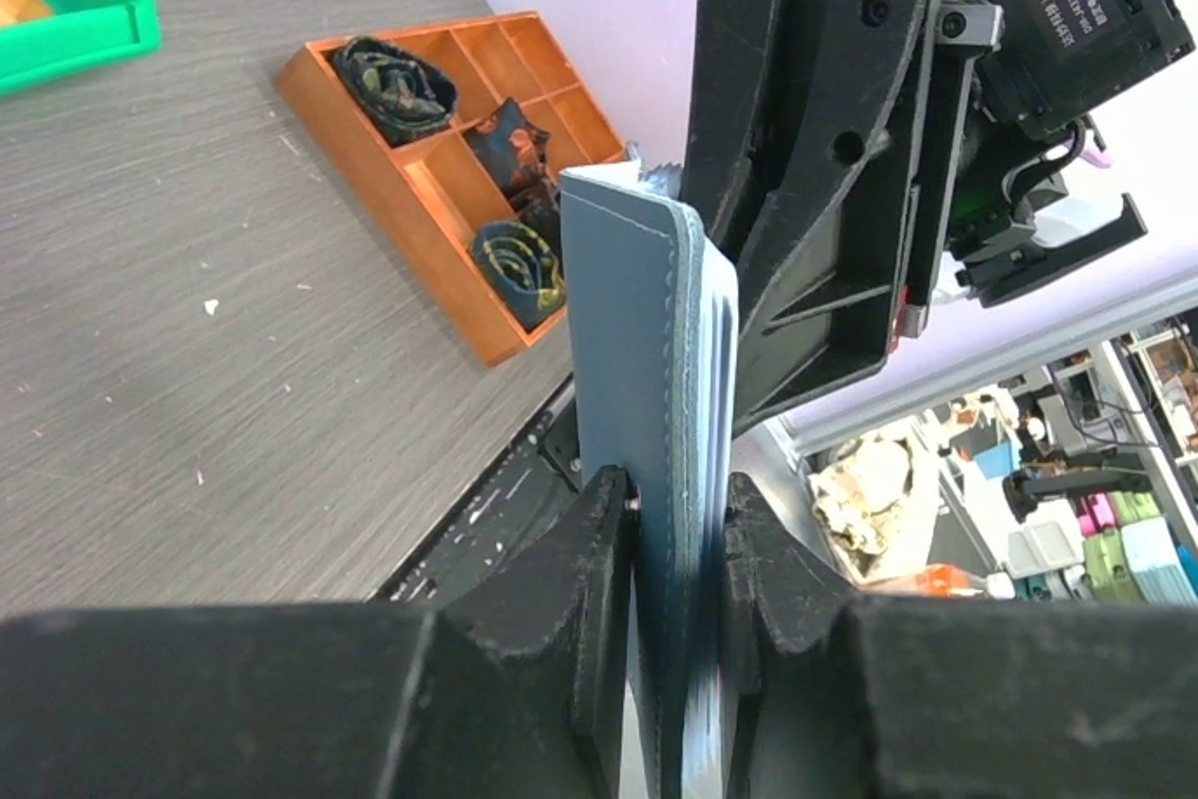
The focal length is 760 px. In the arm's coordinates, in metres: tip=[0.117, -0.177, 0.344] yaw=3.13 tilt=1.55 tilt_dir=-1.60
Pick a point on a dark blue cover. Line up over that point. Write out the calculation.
Dark blue cover: pixel (641, 328)
Spot straight below the gripper: (59, 740)
Gap right in the picture ≈ -0.036 m, ignoring height (the point only appears right of the landing spot because of the viewpoint)
Gap up in the picture ≈ 0.000 m
Picture right, in the arm's axes = (cos(yaw), sin(yaw)) = (cos(3.13), sin(3.13)) = (-1.000, 0.012)
Picture up, in the arm's axes = (-sin(yaw), cos(yaw)) = (-0.012, -1.000)
Move = gap right · picture right + gap up · picture up = -0.036 · (-1.000, 0.012) + 0.000 · (-0.012, -1.000) = (0.036, 0.000) m
Goal = tip + move = (0.117, -0.177) + (0.036, 0.000) = (0.153, -0.177) m
Length of the move = √(0.036² + 0.000²) = 0.036 m
Lined up to begin with (within 0.02 m)? 0.036 ≥ 0.02, so no
